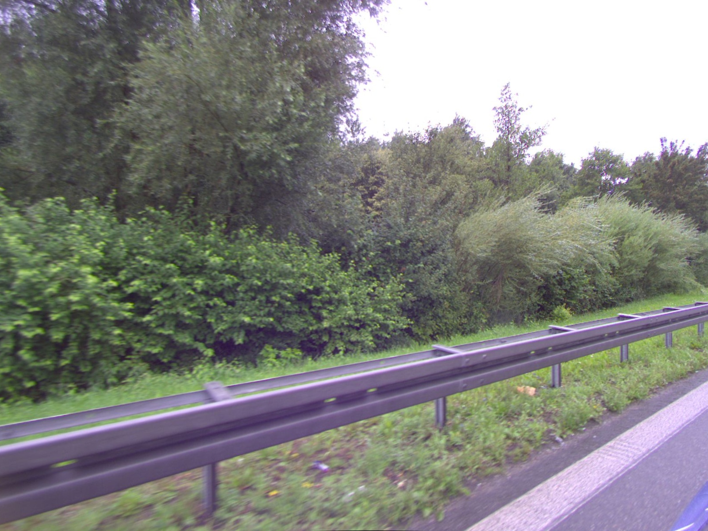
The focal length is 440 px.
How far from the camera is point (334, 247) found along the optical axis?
33.8 feet

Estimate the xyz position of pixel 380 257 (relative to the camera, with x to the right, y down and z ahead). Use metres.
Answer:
(0.64, -0.18, 10.25)

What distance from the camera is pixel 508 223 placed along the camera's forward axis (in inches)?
431

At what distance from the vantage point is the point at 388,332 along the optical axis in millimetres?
10130

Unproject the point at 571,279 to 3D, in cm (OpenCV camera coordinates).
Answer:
(775, 50, 1533)

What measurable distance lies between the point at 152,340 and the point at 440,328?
6872 mm

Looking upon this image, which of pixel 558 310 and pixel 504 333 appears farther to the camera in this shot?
pixel 558 310

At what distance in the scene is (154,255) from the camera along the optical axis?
287 inches

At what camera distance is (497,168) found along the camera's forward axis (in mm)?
18598

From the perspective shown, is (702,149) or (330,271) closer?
(330,271)

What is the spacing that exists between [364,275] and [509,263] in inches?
201

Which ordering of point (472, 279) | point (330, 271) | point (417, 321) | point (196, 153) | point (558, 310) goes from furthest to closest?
point (558, 310), point (472, 279), point (417, 321), point (330, 271), point (196, 153)

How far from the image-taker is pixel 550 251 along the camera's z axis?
39.1ft

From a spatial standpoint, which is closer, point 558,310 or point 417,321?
point 417,321

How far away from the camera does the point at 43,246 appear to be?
22.3ft

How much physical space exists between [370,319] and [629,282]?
15880 mm

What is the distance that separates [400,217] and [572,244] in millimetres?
5082

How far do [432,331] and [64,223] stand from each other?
8133 mm

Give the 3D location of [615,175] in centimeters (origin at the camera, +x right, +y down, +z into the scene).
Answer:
(1882, -621, 3076)

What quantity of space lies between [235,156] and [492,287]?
834 centimetres

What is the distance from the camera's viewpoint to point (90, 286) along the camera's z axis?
6.27 meters

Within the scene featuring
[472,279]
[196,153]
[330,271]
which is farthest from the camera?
[472,279]

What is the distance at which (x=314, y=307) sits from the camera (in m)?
8.84
